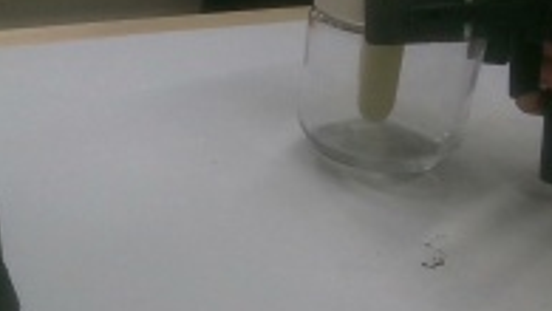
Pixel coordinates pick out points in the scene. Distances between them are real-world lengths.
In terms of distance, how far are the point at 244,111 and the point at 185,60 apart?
0.09 meters

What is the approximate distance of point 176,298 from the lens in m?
0.21

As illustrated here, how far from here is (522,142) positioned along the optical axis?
39.8cm

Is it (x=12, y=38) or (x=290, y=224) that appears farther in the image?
(x=12, y=38)

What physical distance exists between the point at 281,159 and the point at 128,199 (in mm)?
90

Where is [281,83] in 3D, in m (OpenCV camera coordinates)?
(0.003, -0.049, 0.426)

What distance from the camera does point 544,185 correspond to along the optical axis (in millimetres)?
349

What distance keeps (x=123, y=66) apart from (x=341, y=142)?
0.18 m

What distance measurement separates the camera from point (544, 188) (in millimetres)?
343

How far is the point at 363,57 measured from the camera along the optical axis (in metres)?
0.28

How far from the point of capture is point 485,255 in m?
0.27

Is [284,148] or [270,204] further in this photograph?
[284,148]

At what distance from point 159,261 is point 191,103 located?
15.7 centimetres

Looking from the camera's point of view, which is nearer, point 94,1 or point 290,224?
point 290,224

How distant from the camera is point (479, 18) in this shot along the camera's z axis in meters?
0.25

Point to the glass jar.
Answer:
(386, 103)

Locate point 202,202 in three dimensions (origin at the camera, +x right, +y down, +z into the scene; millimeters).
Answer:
(-33, 21, 270)

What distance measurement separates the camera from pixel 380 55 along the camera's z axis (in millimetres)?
272
